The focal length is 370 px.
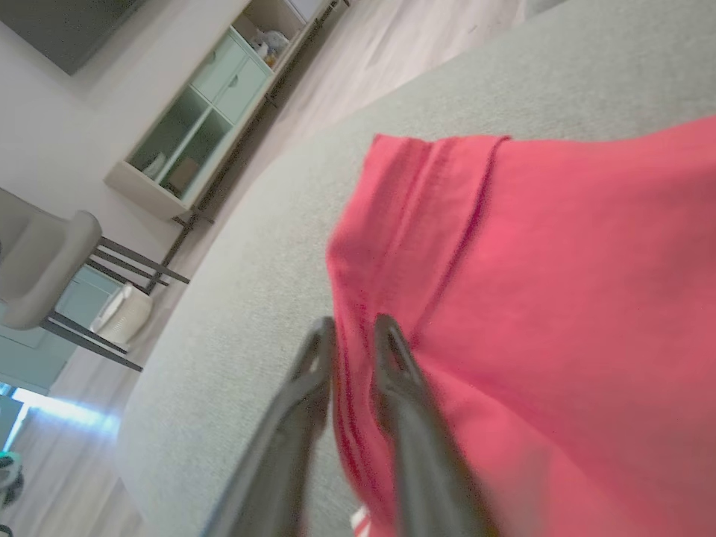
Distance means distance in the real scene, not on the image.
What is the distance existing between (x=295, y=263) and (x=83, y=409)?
6.955 ft

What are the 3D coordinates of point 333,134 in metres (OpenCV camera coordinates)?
(-0.027, -0.145, 0.410)

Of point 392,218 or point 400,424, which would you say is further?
point 392,218

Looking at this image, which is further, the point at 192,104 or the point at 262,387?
the point at 192,104

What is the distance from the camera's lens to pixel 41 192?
5.640 feet

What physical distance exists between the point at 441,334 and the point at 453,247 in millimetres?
26

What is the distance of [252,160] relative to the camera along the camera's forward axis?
2118 mm

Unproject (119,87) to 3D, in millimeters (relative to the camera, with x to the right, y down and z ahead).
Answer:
(-1245, -946, 1933)

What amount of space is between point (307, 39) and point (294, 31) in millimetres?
489

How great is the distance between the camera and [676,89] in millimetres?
152

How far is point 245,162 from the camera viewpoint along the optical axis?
2.215m

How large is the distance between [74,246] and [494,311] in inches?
57.81

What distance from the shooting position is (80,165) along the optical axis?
5.947 feet

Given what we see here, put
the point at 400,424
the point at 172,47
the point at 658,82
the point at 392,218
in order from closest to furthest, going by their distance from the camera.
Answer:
the point at 400,424
the point at 392,218
the point at 658,82
the point at 172,47

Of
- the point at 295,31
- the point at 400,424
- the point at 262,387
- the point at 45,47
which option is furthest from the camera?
the point at 295,31

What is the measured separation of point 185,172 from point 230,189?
0.815 feet

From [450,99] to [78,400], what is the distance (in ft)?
7.821

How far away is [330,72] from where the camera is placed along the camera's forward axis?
2.034 metres

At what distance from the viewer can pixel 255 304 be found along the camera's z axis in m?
0.303

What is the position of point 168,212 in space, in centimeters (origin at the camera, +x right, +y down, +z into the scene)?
(-100.0, -29.6, 193.3)

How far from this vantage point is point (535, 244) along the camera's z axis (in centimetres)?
10.2

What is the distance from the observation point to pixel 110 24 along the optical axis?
73.39 inches

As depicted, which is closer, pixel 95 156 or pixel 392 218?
pixel 392 218
